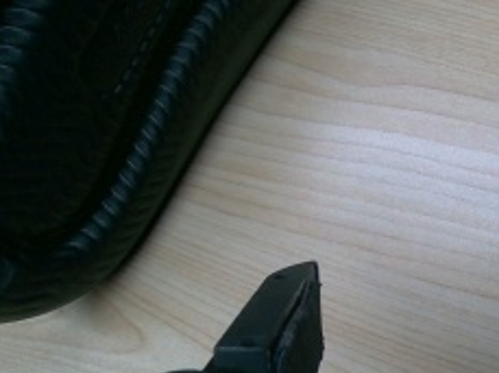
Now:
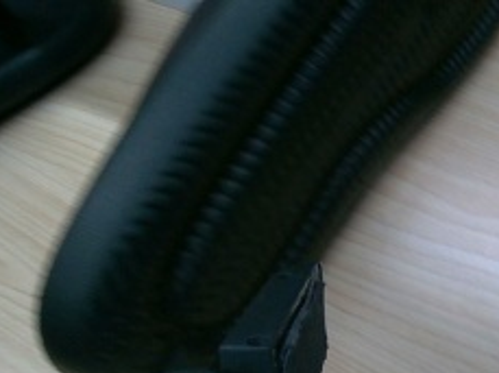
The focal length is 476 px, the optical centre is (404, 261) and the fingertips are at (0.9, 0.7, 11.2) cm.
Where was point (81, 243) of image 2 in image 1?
out of view
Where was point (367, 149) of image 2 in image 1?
[201, 43]
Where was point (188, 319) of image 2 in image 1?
[7, 228]
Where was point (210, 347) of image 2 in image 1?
[54, 262]
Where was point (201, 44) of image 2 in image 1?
out of view
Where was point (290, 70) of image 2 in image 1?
out of view
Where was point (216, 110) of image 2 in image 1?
out of view
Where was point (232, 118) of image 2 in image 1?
out of view
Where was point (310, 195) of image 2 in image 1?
[136, 86]
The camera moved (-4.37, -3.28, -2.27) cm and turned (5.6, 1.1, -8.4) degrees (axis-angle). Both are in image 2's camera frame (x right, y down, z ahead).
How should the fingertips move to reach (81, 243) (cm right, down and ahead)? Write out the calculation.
In image 1: out of view, so can't triangulate
Depth by eye ~ 13.0 cm
Right of the camera = (x - centre x) * depth / focal length = (81 - 404) * 13.0 / 476 = -8.8 cm
Down from the camera = (y - centre y) * depth / focal length = (243 - 261) * 13.0 / 476 = -0.5 cm
Offset = (right, down, depth) - fingertips = (-8.8, -0.5, 13.0) - (0.9, 0.7, 11.2) = (-9.7, -1.2, 1.8) cm
Would the fingertips close on that exact spot? no
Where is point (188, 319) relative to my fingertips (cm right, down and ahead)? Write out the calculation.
In image 1: (7, 228)
Lens distortion: small
Without the rotation = (7, 228) rotated by (-5.6, -1.1, 8.4) degrees = (0, 215)
Parallax in x = 0 - 188 = -188 px
Pixels from centre = 0 - 404 = -404 px
Depth = (focal length * move right - pixels from centre * move ahead) / parallax = (476 * (-4.37) - (-404) * (-2.27)) / (-188) = (-2080.12 - 917.08) / (-188) = -2997.2 / (-188) = 15.9 cm
Right of the camera = (x - centre x) * depth / focal length = (188 - 404) * 15.9 / 476 = -7.2 cm
Down from the camera = (y - centre y) * depth / focal length = (319 - 261) * 15.9 / 476 = 1.9 cm
Offset = (right, down, depth) - fingertips = (-7.2, 1.9, 15.9) - (0.9, 0.7, 11.2) = (-8.1, 1.2, 4.7) cm
Would the fingertips close on that exact spot? no
